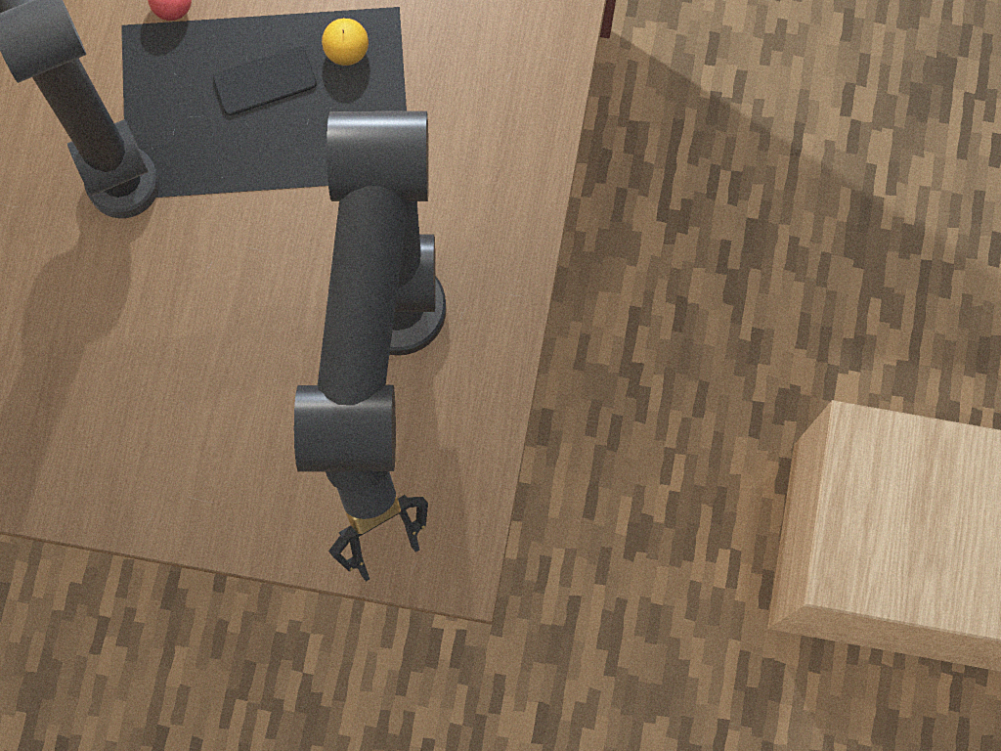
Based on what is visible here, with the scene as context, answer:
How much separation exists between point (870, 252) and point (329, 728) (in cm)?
143.7

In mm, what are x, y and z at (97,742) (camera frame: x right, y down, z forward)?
(-762, 693, 3262)

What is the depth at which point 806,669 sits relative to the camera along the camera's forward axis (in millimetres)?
3309

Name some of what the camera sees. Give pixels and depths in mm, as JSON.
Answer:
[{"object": "phone", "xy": [264, 80], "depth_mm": 2648}]

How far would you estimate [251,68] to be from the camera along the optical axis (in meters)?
2.65

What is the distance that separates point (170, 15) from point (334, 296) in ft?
2.55

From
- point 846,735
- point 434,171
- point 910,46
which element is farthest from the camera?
point 910,46

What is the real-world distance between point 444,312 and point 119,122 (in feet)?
1.78

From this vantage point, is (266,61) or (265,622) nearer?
(266,61)

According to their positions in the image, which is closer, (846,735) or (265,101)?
(265,101)

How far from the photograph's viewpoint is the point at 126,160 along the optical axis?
8.102ft

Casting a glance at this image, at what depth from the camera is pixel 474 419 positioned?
99.66 inches

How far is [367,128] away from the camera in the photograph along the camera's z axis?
2046mm

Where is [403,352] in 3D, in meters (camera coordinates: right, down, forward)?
(-0.143, -0.034, 2.536)

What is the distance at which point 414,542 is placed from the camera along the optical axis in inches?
90.54

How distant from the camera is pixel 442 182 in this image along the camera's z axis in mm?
2621

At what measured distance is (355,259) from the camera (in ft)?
6.78

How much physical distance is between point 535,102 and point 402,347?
17.62 inches
